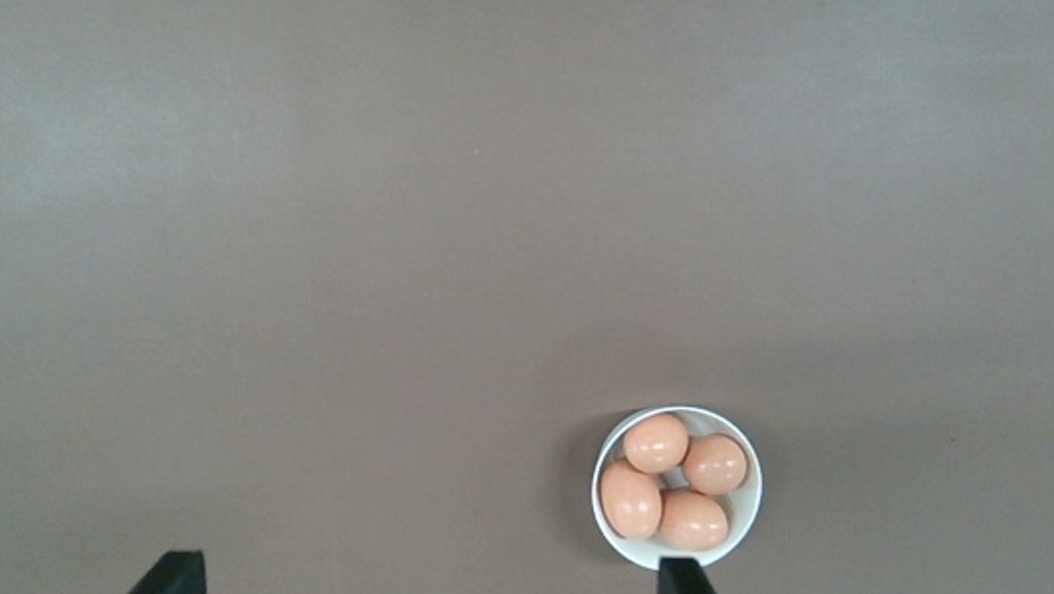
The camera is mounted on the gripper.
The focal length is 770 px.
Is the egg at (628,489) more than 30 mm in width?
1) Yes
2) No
1
